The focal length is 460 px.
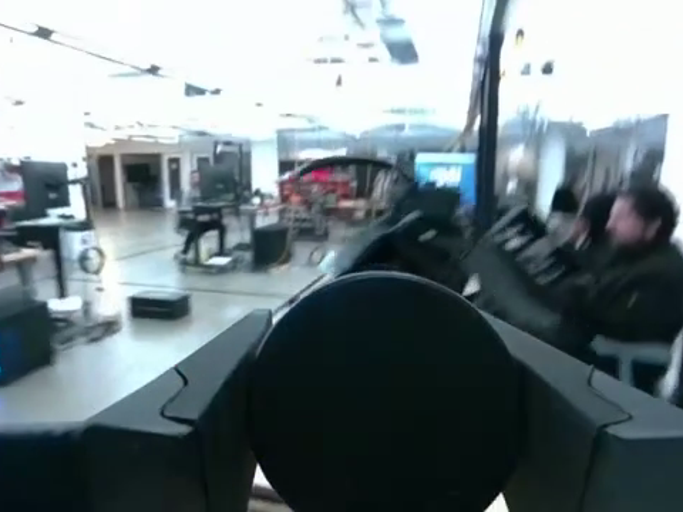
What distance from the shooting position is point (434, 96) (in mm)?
5202

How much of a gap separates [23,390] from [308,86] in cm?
405.4

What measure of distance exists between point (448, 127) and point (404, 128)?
1.612 feet

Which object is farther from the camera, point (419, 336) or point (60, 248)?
point (60, 248)

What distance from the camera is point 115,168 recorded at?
17.822 feet

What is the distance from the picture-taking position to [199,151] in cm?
548.8

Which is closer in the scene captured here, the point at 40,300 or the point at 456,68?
the point at 40,300

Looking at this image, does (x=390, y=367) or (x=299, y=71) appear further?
(x=299, y=71)

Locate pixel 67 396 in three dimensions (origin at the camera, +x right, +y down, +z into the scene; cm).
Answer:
(-182.1, 93.2, 296.7)

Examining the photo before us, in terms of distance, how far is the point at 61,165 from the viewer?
4.387 m

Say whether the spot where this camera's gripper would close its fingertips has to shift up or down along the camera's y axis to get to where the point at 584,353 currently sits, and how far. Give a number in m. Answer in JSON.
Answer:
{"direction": "down", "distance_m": 0.359}

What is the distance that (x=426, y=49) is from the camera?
4936mm

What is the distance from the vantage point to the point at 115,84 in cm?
523.8

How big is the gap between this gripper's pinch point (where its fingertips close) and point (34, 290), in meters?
4.395

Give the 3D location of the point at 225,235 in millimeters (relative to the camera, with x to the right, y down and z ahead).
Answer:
(-1445, -255, 5688)

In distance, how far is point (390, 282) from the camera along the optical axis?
0.076 metres

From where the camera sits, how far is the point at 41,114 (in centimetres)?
496.6

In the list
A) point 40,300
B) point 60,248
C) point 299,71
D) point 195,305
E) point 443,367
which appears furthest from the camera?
point 299,71

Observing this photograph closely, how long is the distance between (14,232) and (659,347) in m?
4.705

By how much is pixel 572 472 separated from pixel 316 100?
5550mm

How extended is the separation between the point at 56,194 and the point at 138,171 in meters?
1.196

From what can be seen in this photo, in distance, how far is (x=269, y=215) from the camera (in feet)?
18.512

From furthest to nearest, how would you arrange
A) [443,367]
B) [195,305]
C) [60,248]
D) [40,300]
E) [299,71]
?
[299,71], [195,305], [60,248], [40,300], [443,367]

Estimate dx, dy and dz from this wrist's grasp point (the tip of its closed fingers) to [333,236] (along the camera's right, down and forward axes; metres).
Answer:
(-0.108, -0.254, 5.565)

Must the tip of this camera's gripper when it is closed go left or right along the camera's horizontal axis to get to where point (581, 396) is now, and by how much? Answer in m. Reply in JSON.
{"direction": "right", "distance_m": 0.028}

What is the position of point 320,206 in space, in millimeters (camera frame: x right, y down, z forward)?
(-256, -594, 5608)

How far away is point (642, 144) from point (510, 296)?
4.648m
